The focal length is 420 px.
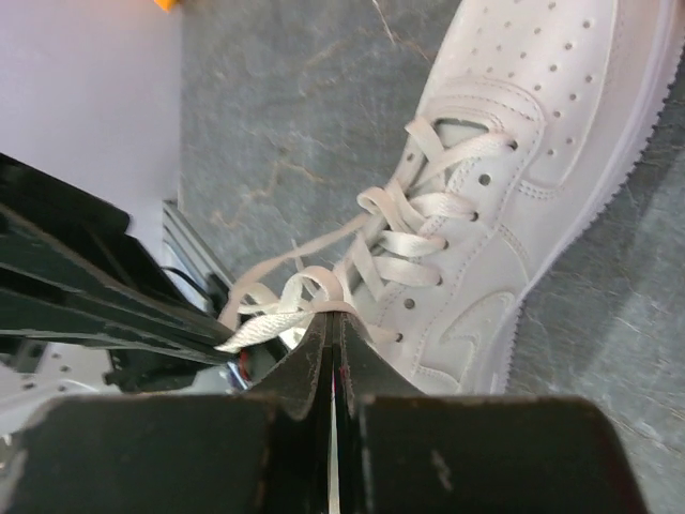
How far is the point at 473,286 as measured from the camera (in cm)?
15.3

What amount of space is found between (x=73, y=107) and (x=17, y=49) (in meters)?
0.082

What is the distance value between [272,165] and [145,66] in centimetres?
33.1

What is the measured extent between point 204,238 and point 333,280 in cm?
47.4

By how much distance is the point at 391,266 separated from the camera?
0.156 meters

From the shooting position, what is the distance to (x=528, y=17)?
0.141 m

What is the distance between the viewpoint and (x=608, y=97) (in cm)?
13.5

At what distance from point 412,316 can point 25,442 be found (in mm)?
131

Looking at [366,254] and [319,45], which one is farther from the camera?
[319,45]

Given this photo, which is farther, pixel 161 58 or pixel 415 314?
pixel 161 58

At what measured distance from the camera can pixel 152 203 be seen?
0.697 m

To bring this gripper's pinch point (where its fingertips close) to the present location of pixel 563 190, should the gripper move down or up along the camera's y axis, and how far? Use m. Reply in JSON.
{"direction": "up", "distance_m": 0.045}

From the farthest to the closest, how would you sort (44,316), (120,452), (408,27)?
(408,27), (44,316), (120,452)

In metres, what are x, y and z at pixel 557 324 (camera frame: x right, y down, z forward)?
(0.108, 0.033, 0.207)

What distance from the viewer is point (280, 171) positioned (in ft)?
1.293

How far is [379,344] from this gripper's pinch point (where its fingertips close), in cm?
2.0

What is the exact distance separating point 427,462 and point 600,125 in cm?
14.7

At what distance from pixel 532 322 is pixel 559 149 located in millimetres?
108

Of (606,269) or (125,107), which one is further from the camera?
(125,107)

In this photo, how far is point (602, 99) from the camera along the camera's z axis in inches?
5.30

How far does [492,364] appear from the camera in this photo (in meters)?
0.202

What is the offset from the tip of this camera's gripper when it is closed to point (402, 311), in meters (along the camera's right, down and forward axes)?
(0.025, -0.001, 0.003)

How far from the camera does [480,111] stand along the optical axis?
0.147 metres

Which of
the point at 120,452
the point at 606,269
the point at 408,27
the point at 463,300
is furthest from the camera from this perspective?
the point at 408,27

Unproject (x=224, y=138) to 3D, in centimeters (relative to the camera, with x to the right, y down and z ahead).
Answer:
(-13.5, -13.9, 48.6)

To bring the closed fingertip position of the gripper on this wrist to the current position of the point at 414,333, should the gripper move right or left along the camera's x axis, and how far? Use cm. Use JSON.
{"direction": "right", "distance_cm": 2.9}

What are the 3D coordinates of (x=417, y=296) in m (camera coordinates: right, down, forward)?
(0.028, 0.014, 0.151)
